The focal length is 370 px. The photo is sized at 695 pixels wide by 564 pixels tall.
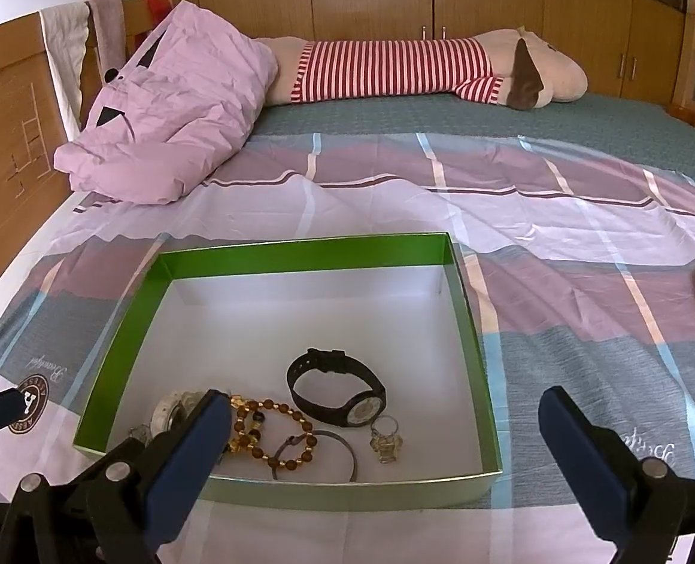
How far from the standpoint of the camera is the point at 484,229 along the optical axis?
16.04 inches

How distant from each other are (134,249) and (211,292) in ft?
0.694

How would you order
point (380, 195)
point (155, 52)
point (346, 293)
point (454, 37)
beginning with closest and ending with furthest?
point (346, 293)
point (380, 195)
point (155, 52)
point (454, 37)

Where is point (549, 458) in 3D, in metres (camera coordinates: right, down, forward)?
(0.142, 0.128, 0.214)

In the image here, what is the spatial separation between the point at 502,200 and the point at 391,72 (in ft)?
1.926

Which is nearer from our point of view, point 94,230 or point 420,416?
point 420,416

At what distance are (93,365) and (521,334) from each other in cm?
43.1

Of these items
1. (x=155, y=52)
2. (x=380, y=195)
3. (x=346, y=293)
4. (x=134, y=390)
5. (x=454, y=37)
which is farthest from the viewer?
(x=454, y=37)

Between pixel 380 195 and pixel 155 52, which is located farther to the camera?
pixel 155 52

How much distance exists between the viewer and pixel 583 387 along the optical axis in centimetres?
24.2

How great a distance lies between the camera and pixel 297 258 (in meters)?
0.324

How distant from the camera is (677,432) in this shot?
193mm

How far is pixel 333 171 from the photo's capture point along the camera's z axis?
0.552m

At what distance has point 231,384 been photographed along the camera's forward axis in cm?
29.6

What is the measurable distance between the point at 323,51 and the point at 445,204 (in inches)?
27.10

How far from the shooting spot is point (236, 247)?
1.046 ft

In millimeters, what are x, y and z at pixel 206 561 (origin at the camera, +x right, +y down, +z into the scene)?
(-103, 190, 186)

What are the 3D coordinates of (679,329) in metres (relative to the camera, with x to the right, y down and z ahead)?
(0.343, 0.049, 0.266)

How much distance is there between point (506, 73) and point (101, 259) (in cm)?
96.5

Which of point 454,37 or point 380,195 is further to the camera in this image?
point 454,37

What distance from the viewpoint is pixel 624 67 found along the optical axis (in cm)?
90.1

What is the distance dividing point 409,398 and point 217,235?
32.9cm

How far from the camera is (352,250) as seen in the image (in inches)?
12.44
